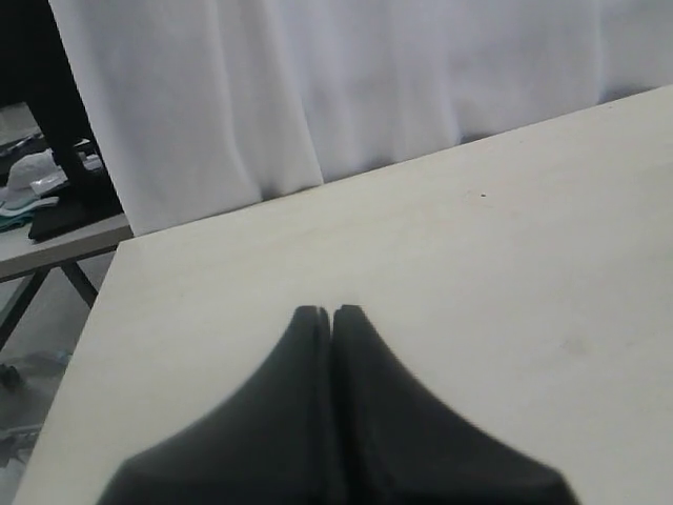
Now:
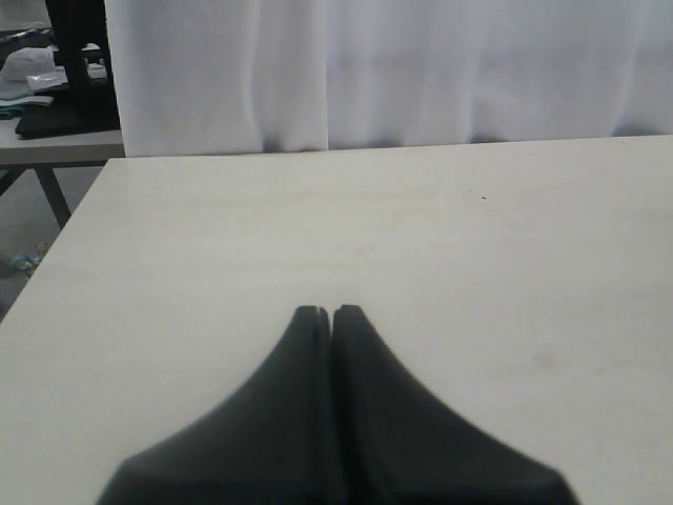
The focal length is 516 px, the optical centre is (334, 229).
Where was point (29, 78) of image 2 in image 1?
[33, 184]
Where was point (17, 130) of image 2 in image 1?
[30, 236]
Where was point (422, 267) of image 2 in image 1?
[434, 278]
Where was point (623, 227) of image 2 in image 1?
[627, 192]
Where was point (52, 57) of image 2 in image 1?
[51, 158]
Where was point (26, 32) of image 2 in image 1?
[25, 140]
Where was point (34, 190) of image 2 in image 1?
[64, 286]
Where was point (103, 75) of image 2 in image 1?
[99, 164]
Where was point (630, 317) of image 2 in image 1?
[652, 281]
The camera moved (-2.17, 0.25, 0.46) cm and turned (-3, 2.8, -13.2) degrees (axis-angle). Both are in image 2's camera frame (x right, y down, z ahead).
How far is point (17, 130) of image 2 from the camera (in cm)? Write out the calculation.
Same point in image 1: (30, 236)
Lens distortion: small
With the camera's turn undone = (30, 236) rotated by (3, -2.8, 13.2) degrees = (4, 134)
Shift in x = 4 − 17 = -13 px
Pixels from centre = 4 − 334 = -330 px
Depth = (focal length × move right − pixels from centre × move ahead) / shift = (516 × (-2.17) − (-330) × 0.46) / (-13) = (-1119.72 − (-151.8)) / (-13) = -967.92 / (-13) = 74.5 cm
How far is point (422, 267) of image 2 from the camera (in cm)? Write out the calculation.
Same point in image 1: (434, 278)
Lens distortion: small
With the camera's turn undone = (434, 278) rotated by (3, -2.8, 13.2) degrees = (397, 269)
Shift in x = 397 − 422 = -25 px
Pixels from centre = 397 − 334 = 63 px
Depth = (focal length × move right − pixels from centre × move ahead) / shift = (516 × (-2.17) − 63 × 0.46) / (-25) = (-1119.72 − 28.98) / (-25) = -1148.7 / (-25) = 45.9 cm
